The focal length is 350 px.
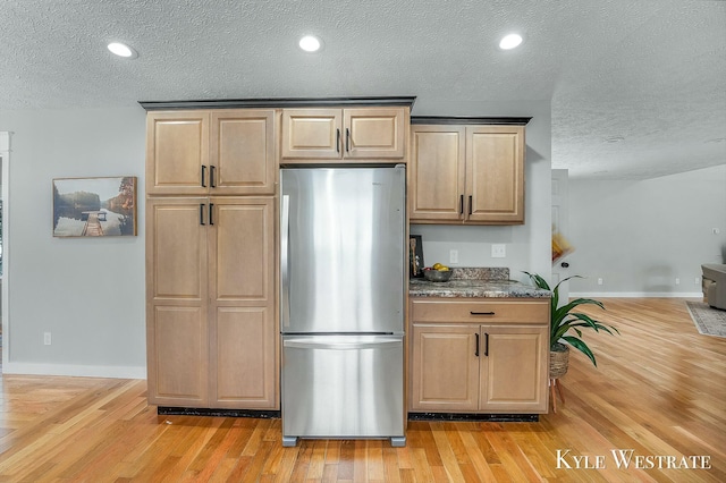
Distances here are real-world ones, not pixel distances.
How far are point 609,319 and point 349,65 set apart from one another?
5538 millimetres

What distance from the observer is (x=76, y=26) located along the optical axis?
192 cm

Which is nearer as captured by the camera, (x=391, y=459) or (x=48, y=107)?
(x=391, y=459)

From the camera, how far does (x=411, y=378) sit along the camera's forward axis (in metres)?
2.39

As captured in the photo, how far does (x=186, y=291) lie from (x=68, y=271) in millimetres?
1586

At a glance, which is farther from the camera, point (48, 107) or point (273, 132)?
point (48, 107)

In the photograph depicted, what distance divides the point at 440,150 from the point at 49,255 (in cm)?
354

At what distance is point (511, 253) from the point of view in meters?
2.94

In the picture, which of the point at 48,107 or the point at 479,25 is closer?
the point at 479,25

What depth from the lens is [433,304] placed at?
2.38 m

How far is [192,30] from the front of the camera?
6.37 feet

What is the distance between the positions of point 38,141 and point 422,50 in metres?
3.45

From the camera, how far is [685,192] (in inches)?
291

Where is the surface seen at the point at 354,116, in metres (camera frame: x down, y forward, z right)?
(-0.84, 2.36, -0.06)

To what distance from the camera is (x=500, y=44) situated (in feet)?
6.79

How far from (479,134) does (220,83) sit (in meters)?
1.93

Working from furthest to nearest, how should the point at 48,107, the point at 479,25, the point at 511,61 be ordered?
the point at 48,107 → the point at 511,61 → the point at 479,25

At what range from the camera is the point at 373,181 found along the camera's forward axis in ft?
7.19

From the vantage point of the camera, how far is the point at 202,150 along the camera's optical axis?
2445mm

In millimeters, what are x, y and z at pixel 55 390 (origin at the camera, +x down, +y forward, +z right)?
(1223, 2906, -2526)

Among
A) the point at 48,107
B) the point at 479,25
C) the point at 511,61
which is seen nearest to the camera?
the point at 479,25

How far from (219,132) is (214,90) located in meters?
0.45

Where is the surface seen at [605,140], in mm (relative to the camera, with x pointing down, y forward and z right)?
(-1204, 4203, 2873)
